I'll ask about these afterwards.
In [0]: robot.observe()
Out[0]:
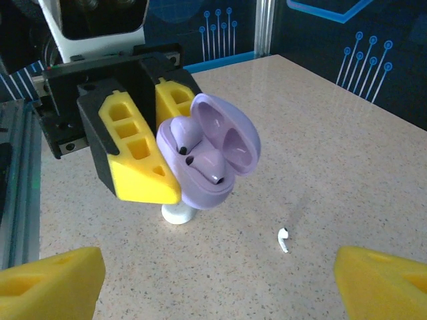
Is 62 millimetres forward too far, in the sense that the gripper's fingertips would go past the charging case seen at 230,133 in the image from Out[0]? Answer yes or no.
Yes.
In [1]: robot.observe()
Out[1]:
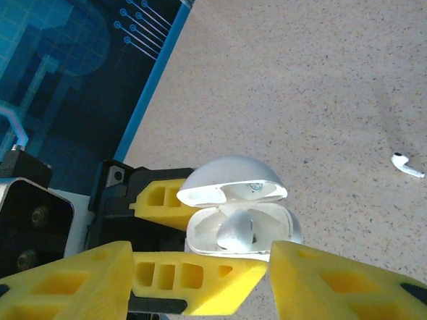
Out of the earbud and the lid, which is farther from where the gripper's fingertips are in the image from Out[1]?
The earbud.
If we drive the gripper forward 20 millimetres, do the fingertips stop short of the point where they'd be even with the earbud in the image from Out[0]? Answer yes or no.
Yes.
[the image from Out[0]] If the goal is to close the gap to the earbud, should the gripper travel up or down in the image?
Up.
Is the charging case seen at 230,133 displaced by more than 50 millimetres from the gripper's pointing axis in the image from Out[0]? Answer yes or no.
No.
